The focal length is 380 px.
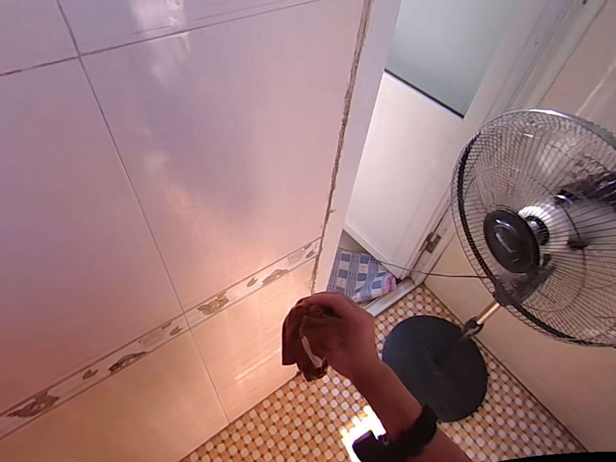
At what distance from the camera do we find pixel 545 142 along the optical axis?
1.792ft

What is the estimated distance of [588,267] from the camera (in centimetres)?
57.6

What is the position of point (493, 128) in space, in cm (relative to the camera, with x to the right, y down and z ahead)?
(32.2, -17.8, 66.0)

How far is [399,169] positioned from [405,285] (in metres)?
0.561

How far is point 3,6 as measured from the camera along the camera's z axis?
0.244 metres

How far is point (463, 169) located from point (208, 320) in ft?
2.007

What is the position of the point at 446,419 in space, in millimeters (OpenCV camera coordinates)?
(517, 705, 1413)

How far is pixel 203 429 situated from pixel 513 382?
119.6 cm

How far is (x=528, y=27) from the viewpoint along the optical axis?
35.08 inches

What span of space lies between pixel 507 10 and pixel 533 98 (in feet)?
0.725

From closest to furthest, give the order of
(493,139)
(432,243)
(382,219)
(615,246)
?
1. (615,246)
2. (493,139)
3. (432,243)
4. (382,219)

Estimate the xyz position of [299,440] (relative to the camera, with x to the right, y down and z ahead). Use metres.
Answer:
(-0.016, 0.375, 0.673)

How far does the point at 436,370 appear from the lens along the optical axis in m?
1.496

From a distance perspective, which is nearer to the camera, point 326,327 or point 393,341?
point 326,327

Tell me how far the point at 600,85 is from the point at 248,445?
1560 mm

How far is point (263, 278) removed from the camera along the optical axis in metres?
0.738

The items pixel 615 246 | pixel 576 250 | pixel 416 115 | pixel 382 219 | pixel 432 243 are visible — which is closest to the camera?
pixel 615 246

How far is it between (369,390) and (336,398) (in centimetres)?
25.9

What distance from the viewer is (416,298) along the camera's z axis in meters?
1.705

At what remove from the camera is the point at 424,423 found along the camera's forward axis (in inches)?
18.37

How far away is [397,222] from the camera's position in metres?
1.639

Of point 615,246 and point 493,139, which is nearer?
point 615,246

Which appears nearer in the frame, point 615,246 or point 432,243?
point 615,246
